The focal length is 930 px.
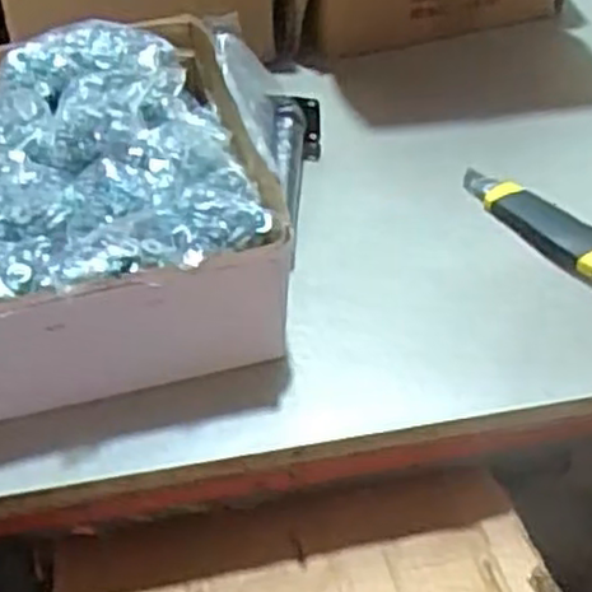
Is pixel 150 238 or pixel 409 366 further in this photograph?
pixel 409 366

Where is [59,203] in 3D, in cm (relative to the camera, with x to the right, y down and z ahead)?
(-15.6, -6.1, 60.2)

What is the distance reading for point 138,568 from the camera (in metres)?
0.629

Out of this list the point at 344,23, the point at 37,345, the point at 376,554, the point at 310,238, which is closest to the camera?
the point at 37,345

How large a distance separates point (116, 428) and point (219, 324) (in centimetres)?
10.0

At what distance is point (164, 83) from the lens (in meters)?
0.691

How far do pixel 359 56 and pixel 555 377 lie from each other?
393 mm

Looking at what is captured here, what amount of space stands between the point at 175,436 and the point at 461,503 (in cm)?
20.3

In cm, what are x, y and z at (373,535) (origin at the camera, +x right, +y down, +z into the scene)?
(5.3, 16.4, 64.1)

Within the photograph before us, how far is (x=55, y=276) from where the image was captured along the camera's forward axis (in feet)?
1.844

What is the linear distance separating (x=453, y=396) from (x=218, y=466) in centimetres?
16.0

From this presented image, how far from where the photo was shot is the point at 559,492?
1.010 meters

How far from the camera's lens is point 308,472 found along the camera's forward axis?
61.3 cm

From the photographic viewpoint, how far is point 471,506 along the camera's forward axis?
0.643 m

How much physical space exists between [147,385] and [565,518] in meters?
0.580

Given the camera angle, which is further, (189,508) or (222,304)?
(189,508)

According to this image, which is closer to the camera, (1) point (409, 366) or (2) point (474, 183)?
(1) point (409, 366)

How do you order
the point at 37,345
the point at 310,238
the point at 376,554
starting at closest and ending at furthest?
the point at 37,345
the point at 376,554
the point at 310,238

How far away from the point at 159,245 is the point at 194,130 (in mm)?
128

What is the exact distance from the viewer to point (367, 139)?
795 mm

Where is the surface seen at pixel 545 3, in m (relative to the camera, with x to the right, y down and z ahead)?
(0.233, -0.274, 0.867)

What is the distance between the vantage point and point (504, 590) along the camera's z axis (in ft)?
2.001

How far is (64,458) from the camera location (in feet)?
1.931
